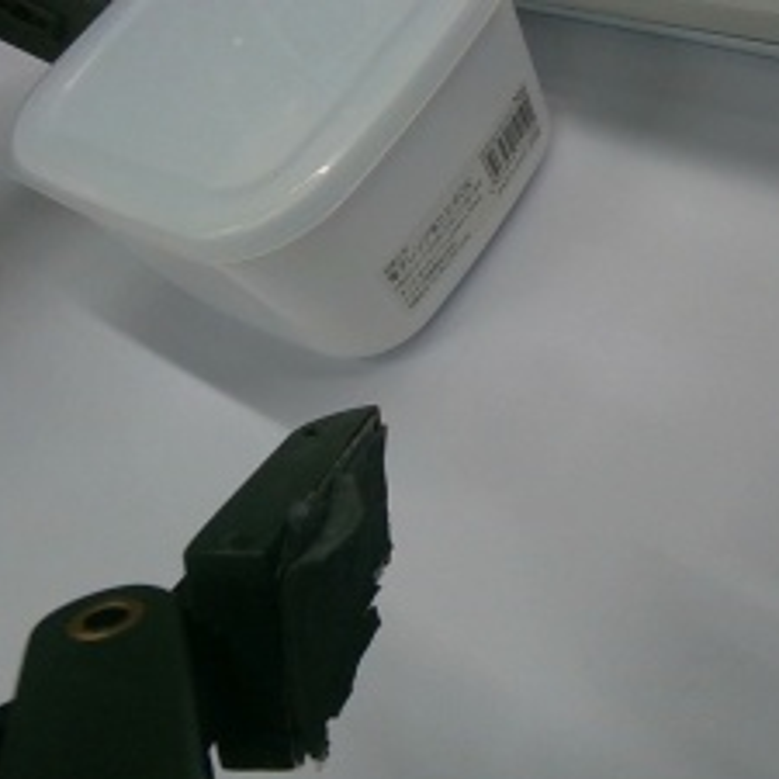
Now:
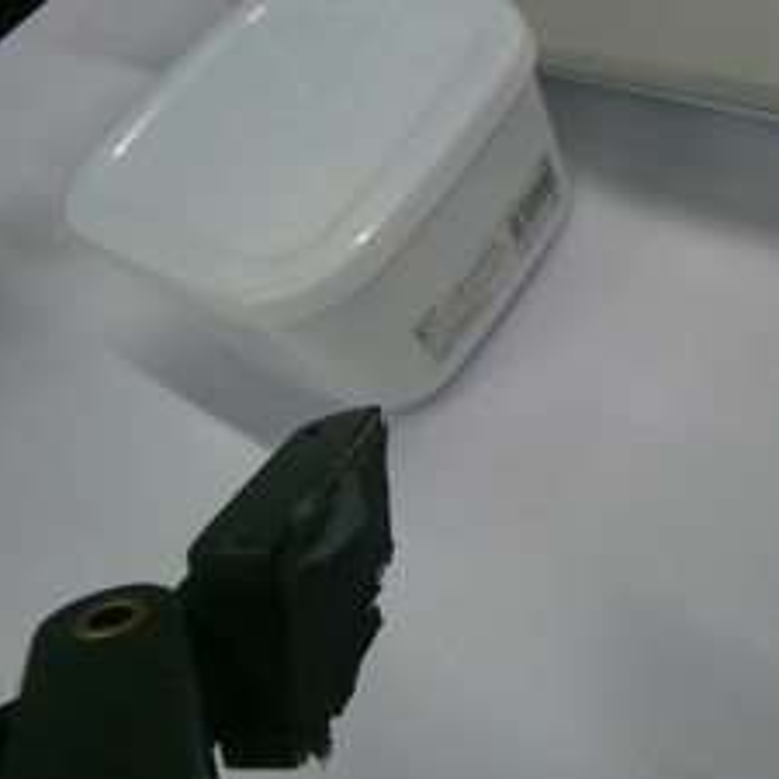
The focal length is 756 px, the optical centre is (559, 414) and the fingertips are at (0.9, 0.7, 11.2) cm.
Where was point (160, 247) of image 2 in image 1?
[112, 183]
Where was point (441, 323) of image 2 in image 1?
[414, 264]
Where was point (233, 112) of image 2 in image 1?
[190, 41]
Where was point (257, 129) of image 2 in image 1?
[216, 59]
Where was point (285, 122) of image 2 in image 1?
[244, 50]
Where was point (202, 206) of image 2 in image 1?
[157, 139]
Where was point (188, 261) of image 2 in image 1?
[141, 197]
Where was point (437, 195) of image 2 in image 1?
[406, 124]
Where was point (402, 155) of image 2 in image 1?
[367, 81]
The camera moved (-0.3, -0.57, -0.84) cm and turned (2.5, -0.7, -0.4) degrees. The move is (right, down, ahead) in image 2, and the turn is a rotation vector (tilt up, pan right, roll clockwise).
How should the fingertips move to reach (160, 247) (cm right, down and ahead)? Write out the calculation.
Same point in image 1: (112, 183)
Lens distortion: small
Corrected for the turn = (112, 183) rotated by (-2.5, 0.7, 0.4) degrees = (131, 217)
Shift in y = 217 − 247 = -30 px
Pixels from centre = 217 − 414 = -197 px
Depth = (focal length × move down − pixels from centre × move ahead) ÷ shift = (756 × (-0.57) − (-197) × (-0.84)) ÷ (-30) = (-430.92 − 165.48) ÷ (-30) = -596.4 ÷ (-30) = 19.9 cm
Right of the camera = (x − centre x) × depth ÷ focal length = (160 − 559) × 19.9 ÷ 756 = -10.5 cm
Down from the camera = (y − centre y) × depth ÷ focal length = (247 − 414) × 19.9 ÷ 756 = -4.4 cm
Offset = (right, down, depth) − fingertips = (-10.5, -4.4, 19.9) − (0.9, 0.7, 11.2) = (-11.4, -5.1, 8.7) cm
Is that point where the fingertips would close? no
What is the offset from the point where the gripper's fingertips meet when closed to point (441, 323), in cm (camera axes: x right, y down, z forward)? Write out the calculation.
Same point in image 1: (414, 264)
Lens distortion: small
Corrected for the turn = (414, 264) rotated by (-2.5, 0.7, 0.4) degrees = (426, 297)
Shift in y = 297 − 323 = -26 px
Pixels from centre = 297 − 414 = -117 px
Depth = (focal length × move down − pixels from centre × move ahead) ÷ shift = (756 × (-0.57) − (-117) × (-0.84)) ÷ (-26) = (-430.92 − 98.28) ÷ (-26) = -529.2 ÷ (-26) = 20.4 cm
Right of the camera = (x − centre x) × depth ÷ focal length = (441 − 559) × 20.4 ÷ 756 = -3.2 cm
Down from the camera = (y − centre y) × depth ÷ focal length = (323 − 414) × 20.4 ÷ 756 = -2.5 cm
Offset = (right, down, depth) − fingertips = (-3.2, -2.5, 20.4) − (0.9, 0.7, 11.2) = (-4.1, -3.2, 9.2) cm
Is that point where the fingertips would close? no
